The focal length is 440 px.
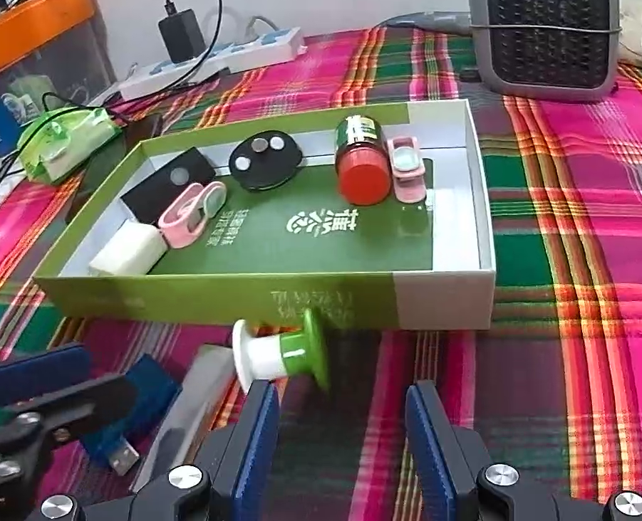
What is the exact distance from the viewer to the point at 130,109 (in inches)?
19.57

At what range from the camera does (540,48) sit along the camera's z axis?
266 mm

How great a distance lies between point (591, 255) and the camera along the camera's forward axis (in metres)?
0.182

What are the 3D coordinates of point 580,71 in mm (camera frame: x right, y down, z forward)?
(190, -144, 263)

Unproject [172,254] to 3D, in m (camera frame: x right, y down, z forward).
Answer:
(-0.087, -0.004, 0.248)

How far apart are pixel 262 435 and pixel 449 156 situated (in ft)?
0.702

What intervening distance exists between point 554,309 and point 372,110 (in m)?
0.161

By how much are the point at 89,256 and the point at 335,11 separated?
1.538 feet

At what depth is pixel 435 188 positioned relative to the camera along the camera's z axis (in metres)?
0.238

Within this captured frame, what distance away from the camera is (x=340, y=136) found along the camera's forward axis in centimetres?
24.7

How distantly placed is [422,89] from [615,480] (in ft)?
1.007

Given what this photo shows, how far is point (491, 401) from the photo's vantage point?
0.146 meters

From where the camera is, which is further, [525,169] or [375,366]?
[525,169]

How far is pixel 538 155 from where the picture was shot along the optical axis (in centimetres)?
24.3

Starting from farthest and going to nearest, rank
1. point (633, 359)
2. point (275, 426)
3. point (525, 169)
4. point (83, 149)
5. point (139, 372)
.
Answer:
point (83, 149) > point (525, 169) > point (139, 372) > point (633, 359) > point (275, 426)

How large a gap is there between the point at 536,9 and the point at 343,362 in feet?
0.897

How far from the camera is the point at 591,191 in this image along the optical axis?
0.701ft

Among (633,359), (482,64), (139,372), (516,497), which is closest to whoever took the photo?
(516,497)

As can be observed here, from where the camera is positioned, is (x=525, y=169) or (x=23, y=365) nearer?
(x=23, y=365)

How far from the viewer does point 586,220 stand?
198 mm

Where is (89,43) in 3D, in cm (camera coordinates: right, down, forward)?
(-39.0, -36.7, 59.8)

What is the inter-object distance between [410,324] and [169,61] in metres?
0.538

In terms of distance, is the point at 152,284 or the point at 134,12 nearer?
the point at 152,284
